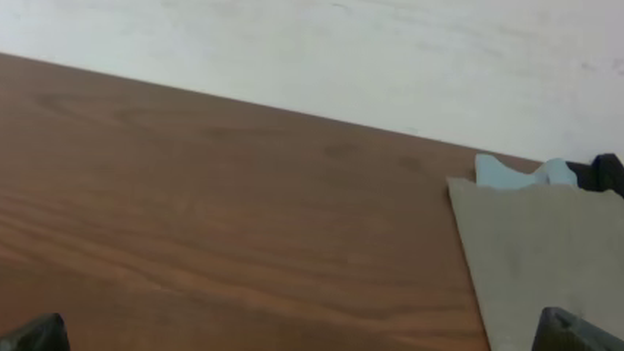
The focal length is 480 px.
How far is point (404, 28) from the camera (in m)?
0.555
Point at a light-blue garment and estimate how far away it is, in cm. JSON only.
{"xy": [497, 177], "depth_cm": 53.3}
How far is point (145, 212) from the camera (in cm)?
39.1
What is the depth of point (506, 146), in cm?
60.5
